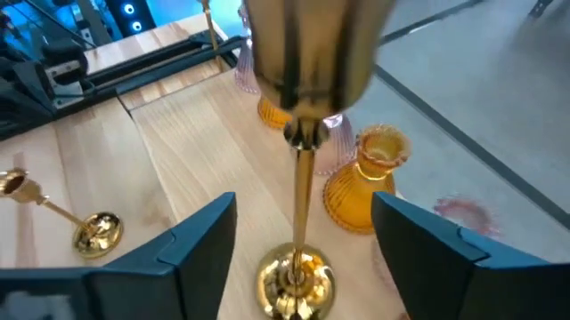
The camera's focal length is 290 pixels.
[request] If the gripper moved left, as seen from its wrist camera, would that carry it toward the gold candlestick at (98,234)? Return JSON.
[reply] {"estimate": "yes"}
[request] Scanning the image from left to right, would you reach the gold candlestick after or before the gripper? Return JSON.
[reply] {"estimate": "before"}
